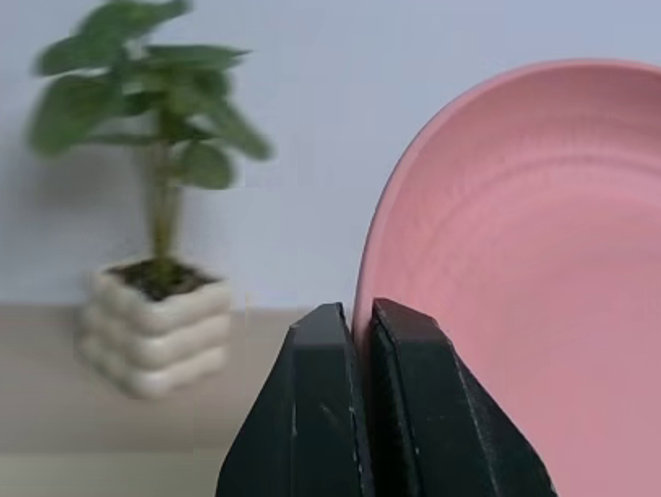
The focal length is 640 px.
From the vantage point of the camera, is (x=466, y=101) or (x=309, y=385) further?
(x=466, y=101)

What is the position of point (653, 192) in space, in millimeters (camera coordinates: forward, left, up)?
(176, -85, 15)

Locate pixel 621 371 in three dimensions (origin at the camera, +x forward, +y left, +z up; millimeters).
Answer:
(141, -62, -26)

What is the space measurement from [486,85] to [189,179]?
1.226 ft

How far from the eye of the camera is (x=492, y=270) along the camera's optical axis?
144 mm

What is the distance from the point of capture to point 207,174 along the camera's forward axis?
48.7 cm

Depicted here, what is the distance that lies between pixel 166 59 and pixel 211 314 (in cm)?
19.2

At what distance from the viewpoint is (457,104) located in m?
0.14

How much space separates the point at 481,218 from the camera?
0.15 meters

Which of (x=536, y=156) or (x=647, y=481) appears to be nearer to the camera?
(x=647, y=481)

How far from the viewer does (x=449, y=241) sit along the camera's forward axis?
140 millimetres

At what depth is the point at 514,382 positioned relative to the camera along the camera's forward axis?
13.0 centimetres

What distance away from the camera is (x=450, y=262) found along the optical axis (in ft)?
0.46

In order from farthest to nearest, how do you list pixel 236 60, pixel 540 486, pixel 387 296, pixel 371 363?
pixel 236 60, pixel 387 296, pixel 371 363, pixel 540 486

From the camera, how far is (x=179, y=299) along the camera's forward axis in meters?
0.47

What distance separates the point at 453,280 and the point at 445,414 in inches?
2.76

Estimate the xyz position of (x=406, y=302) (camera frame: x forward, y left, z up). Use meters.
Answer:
(0.125, -0.014, -0.010)

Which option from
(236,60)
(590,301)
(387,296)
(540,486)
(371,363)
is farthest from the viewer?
(236,60)

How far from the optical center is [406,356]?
7.7cm

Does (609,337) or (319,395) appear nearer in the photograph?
(319,395)

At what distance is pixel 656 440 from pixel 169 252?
41.5 centimetres

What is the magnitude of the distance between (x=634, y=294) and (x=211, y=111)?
341mm

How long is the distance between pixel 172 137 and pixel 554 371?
0.38 m
